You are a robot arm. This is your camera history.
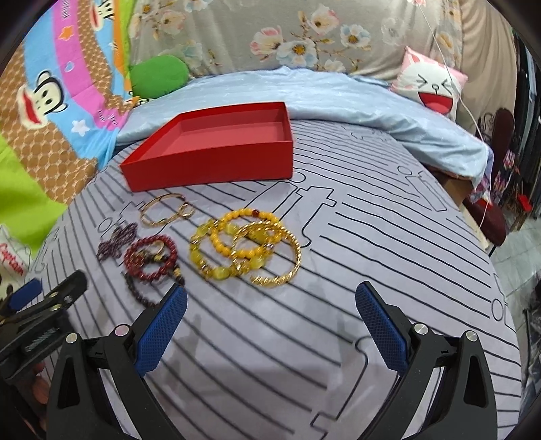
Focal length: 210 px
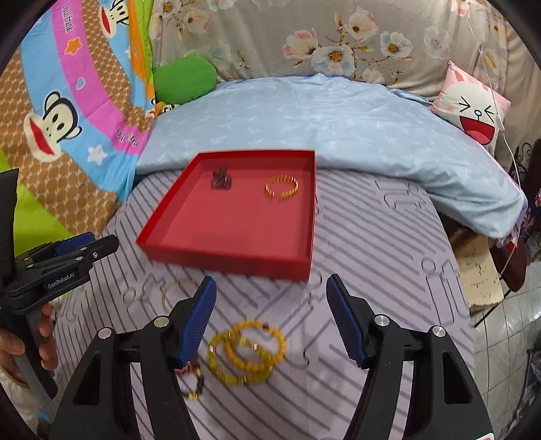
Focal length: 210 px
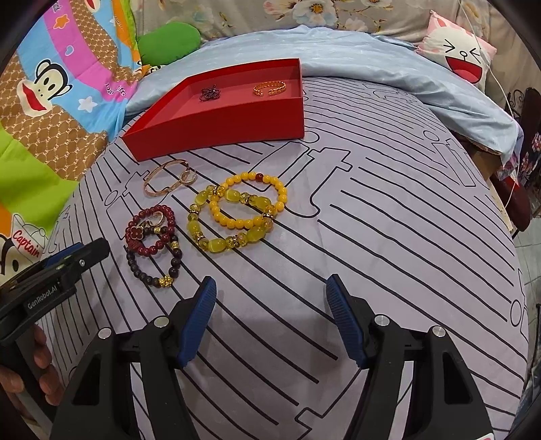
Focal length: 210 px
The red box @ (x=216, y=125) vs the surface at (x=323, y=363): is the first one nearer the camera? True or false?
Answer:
false
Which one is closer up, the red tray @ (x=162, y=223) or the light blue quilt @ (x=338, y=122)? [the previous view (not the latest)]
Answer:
red tray
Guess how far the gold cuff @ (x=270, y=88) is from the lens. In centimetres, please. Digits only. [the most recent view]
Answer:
32.2
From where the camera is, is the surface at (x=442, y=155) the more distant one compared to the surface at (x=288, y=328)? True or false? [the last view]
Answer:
true
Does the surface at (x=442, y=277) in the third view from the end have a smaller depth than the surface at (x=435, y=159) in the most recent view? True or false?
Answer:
true
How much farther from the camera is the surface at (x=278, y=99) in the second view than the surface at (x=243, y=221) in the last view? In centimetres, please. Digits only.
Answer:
49.8
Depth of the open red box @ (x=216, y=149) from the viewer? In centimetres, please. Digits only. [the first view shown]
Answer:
22.1
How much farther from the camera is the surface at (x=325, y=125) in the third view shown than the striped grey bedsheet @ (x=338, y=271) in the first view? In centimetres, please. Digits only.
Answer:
6.5
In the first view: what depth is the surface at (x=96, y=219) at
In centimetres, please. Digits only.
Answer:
22.9
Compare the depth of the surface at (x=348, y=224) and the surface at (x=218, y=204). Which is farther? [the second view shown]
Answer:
surface at (x=218, y=204)
